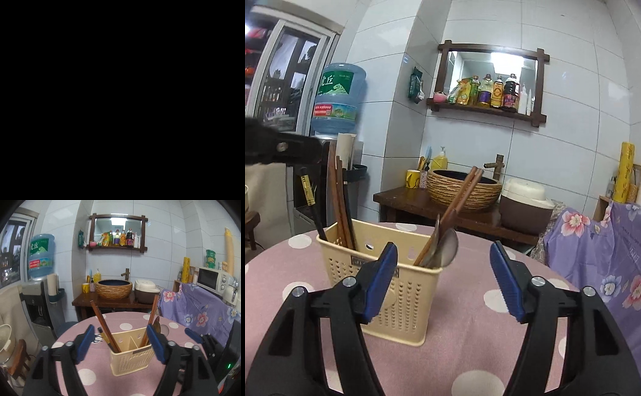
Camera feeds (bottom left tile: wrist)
What's the distance from my viewpoint to pixel <167, 281>? Tell me briefly. Roughly 124.2 cm from the viewpoint.
Report the depth value at pixel <93, 247>. Tell me briefly. Depth: 96.2 cm.
distance camera the cream basket at <131, 361>
Tell me briefly. Close to 21.3 cm.
Need the camera-distance difference: pixel <157, 291> minus the round pink bench at <135, 319>. Tell me briefly. Roughly 17.9 cm.
